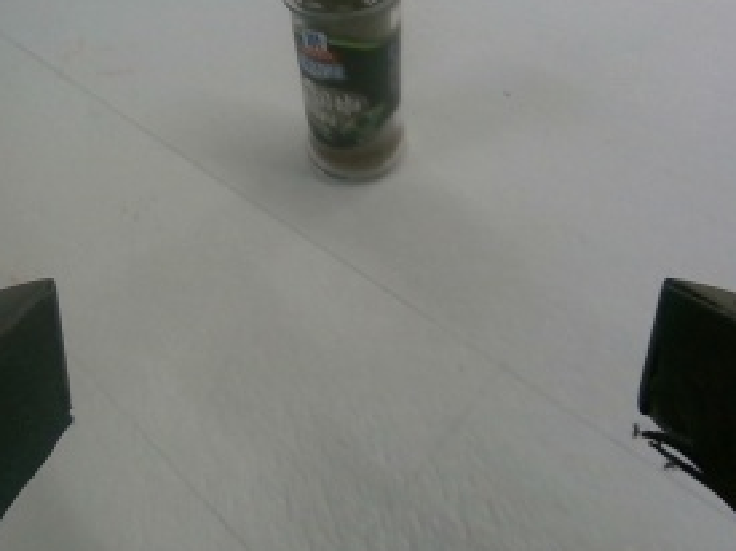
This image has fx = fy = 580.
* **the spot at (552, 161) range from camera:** 244 millimeters.
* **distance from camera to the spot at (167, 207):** 239 millimeters.
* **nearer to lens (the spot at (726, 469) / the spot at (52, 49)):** The spot at (726, 469).
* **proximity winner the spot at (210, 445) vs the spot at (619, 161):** The spot at (210, 445).
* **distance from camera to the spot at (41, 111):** 283 millimeters.
